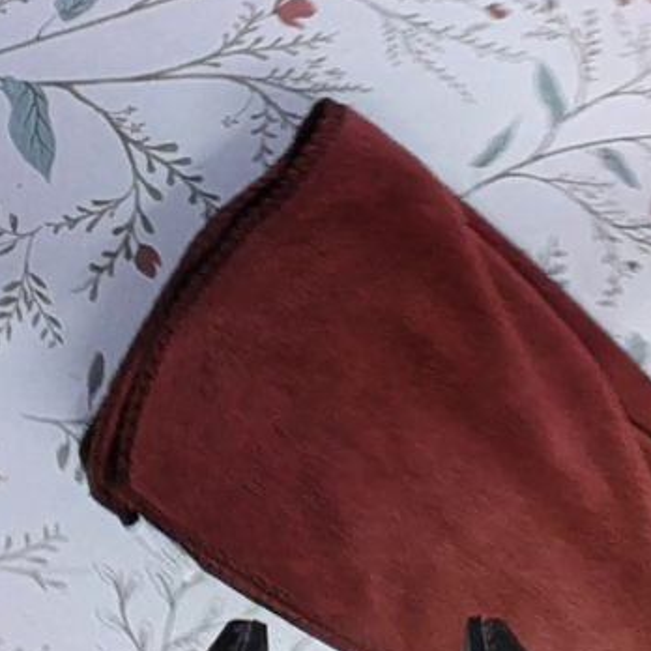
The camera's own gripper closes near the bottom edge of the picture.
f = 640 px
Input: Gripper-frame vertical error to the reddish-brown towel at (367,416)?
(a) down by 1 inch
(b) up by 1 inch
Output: a
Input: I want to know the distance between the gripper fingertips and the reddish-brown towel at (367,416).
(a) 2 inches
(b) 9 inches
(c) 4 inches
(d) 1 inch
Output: c
